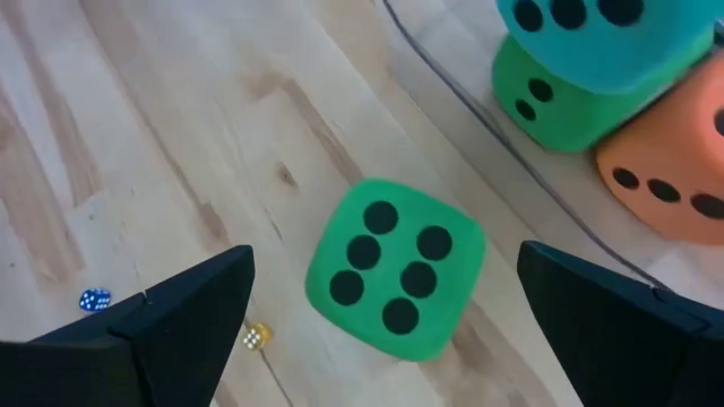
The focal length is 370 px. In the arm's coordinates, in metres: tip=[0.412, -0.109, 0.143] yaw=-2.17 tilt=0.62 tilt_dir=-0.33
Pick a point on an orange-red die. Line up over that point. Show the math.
Orange-red die: pixel (668, 170)
Spot straight below the gripper: (408, 275)
Error right in the image: about 0.134 m
Error up in the image: about 0.053 m
Image right, in the arm's axes = (cos(yaw), sin(yaw)) = (cos(-2.17), sin(-2.17)) = (-0.564, -0.826)
Image up, in the arm's axes = (-sin(yaw), cos(yaw)) = (0.826, -0.564)
Move = error right * image right + error up * image up = 0.134 * (-0.564, -0.826) + 0.053 * (0.826, -0.564) = (-0.032, -0.141) m
Goal = tip + move = (0.412, -0.109) + (-0.032, -0.141) = (0.380, -0.250) m
Length of the move = sqrt((-0.032)^2 + (-0.141)^2) = 0.145 m
Lined up already (within 0.02 m)? 0.145 >= 0.02, so no
